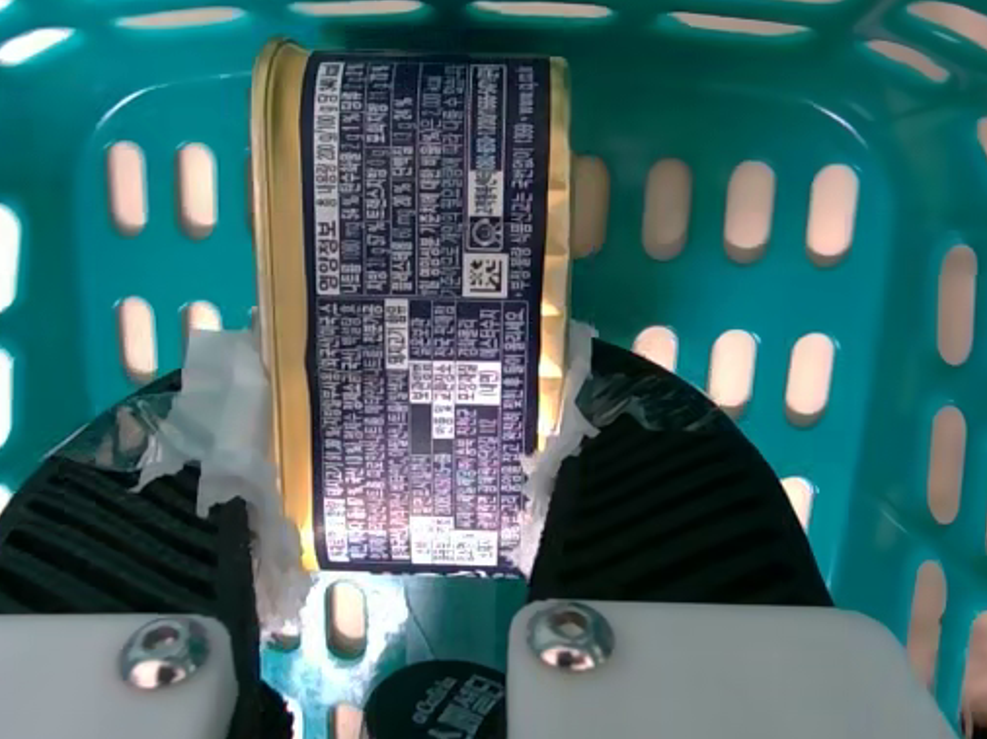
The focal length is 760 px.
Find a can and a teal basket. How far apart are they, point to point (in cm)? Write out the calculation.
Can: pixel (412, 172), depth ≈ 12.1 cm
Teal basket: pixel (828, 164), depth ≈ 16.6 cm
Offset in the image plane ≈ 8.9 cm
Depth offset = 16.6 - 12.1 = 4.5 cm
Total distance = sqrt(offset in the image plane^2 + depth offset^2) = sqrt(8.9^2 + 4.5^2) = 10.0 cm
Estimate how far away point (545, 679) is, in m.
0.07
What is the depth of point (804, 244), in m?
0.17
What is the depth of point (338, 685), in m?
0.21
